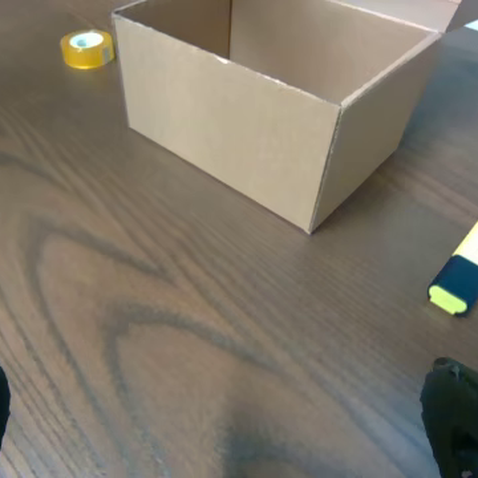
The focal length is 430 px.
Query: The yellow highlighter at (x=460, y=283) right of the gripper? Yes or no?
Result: yes
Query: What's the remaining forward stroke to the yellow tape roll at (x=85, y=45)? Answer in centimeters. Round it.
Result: Something like 42 cm.
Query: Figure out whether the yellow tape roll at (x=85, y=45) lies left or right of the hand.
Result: Left, I think.
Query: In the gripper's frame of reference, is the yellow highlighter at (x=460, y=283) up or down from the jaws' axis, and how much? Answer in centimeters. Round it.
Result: The gripper should go 6 cm down.
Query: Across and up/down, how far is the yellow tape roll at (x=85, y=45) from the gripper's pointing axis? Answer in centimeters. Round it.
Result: It's 13 cm left and 7 cm up.
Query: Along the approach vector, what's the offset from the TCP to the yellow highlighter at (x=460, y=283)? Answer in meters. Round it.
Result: Something like 0.15 m.
